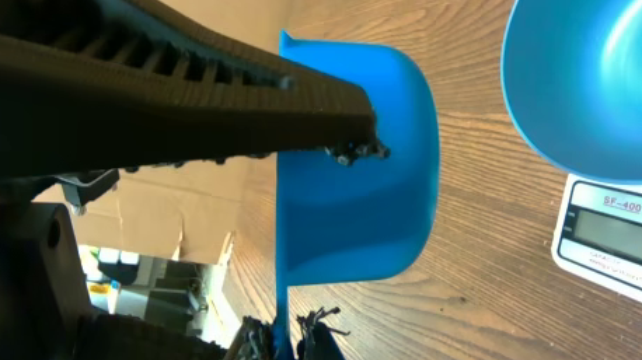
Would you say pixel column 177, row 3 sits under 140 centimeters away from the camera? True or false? true
